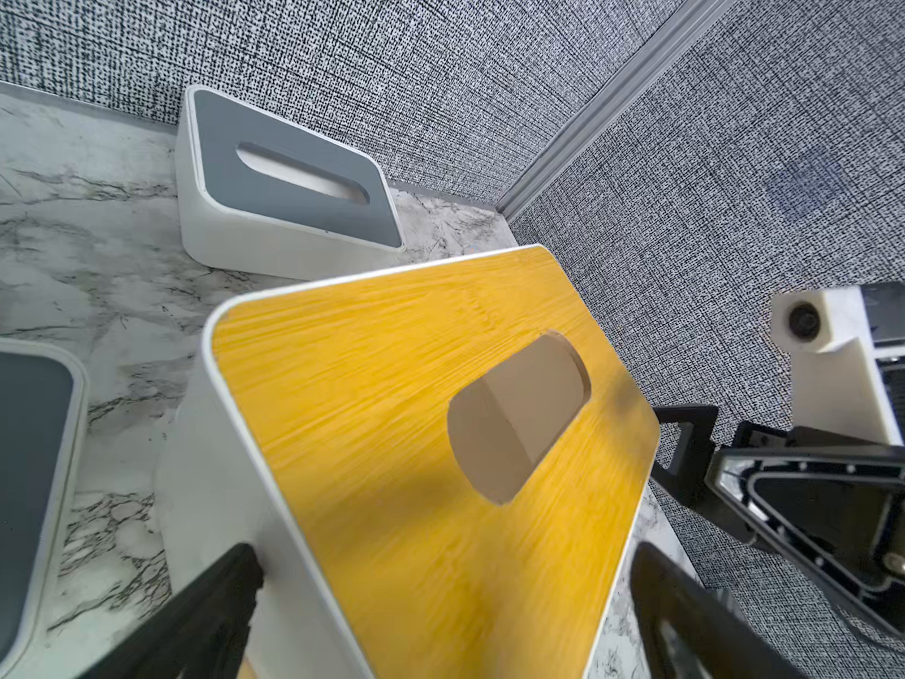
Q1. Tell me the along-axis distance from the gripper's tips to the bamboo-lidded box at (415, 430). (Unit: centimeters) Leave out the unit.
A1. 2.3

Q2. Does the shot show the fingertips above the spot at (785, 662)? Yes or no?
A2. Yes

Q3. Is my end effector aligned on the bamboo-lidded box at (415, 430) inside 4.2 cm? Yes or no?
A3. Yes

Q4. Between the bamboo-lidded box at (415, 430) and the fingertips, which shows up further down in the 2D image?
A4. The fingertips

